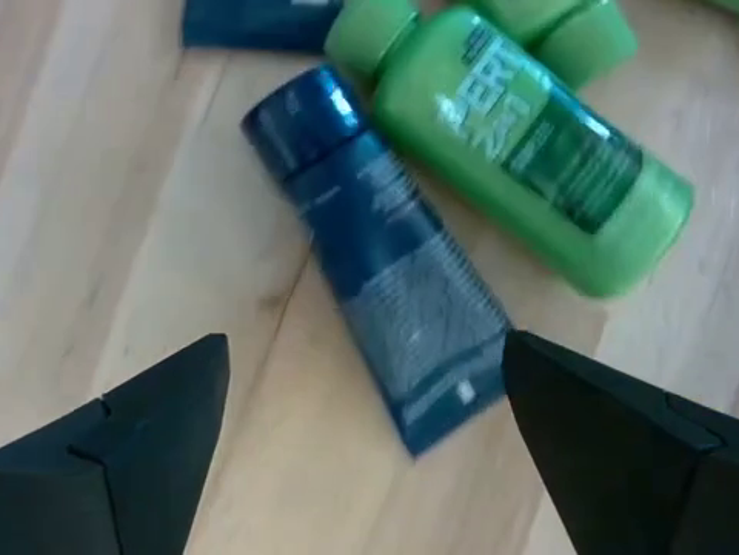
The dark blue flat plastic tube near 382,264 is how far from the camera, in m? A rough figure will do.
0.12m
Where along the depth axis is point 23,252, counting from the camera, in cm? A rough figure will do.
14cm
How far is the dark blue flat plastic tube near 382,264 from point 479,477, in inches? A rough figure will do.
3in
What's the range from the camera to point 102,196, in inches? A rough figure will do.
5in
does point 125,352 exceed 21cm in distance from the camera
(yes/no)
no
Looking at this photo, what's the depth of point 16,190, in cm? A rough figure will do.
13cm
